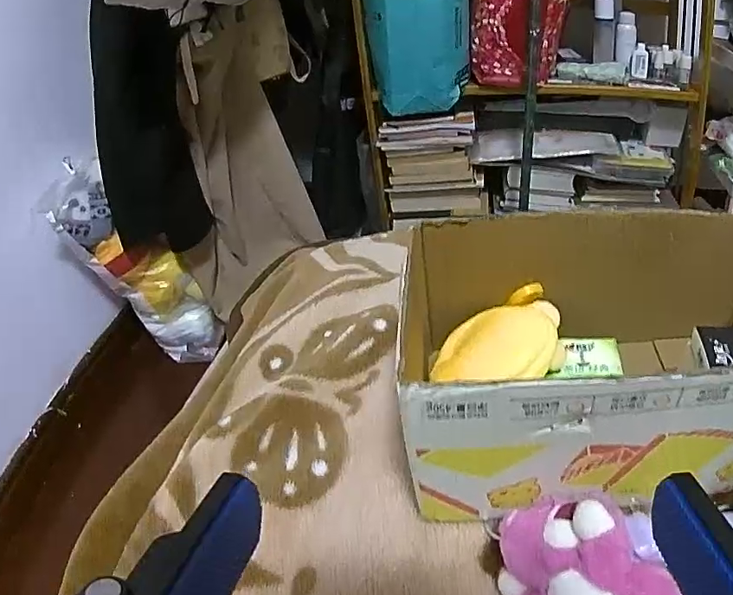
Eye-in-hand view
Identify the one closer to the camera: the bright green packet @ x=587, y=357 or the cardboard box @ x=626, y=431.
the cardboard box
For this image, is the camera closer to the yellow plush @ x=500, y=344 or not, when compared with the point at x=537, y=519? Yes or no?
no
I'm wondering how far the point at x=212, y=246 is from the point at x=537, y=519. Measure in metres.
0.944 m
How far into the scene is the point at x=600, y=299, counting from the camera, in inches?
13.3 in
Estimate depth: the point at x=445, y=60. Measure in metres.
0.919 m
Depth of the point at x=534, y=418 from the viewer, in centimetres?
21.3 cm
